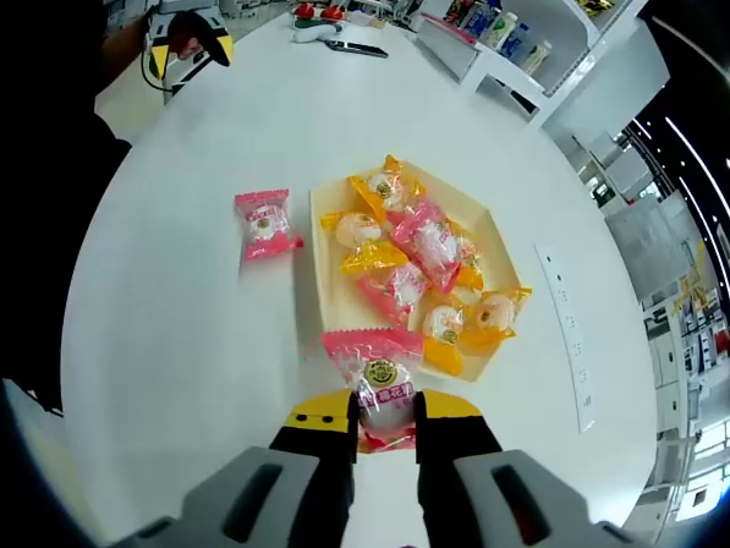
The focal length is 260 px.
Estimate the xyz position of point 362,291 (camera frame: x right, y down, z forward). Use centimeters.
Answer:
(-0.2, 1.3, 18.3)

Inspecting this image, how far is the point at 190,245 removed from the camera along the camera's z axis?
177mm

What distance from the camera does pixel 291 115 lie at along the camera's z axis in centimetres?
28.7

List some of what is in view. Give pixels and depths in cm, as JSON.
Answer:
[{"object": "bowl", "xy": [330, 279], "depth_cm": 19.5}, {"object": "pink marshmallow packet", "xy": [380, 388], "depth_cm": 10.3}, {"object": "table", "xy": [192, 340], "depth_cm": 15.0}]

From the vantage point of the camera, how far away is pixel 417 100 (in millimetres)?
425

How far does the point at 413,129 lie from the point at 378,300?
0.311 m

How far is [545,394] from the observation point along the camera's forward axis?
0.217 meters

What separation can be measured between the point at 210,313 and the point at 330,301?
91 millimetres

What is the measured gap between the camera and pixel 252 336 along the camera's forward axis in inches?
6.57

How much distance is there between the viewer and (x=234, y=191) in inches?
8.34

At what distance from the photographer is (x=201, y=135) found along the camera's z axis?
0.228 m

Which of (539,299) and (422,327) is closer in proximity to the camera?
(422,327)

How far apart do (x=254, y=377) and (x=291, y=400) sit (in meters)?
0.029

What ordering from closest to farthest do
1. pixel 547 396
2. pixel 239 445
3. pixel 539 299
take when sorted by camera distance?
1. pixel 239 445
2. pixel 547 396
3. pixel 539 299

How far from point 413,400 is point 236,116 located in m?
0.354

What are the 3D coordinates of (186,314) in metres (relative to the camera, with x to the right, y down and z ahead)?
(-0.132, 0.031, 0.155)

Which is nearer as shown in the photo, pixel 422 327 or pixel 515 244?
pixel 422 327

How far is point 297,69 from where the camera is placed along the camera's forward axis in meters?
0.363
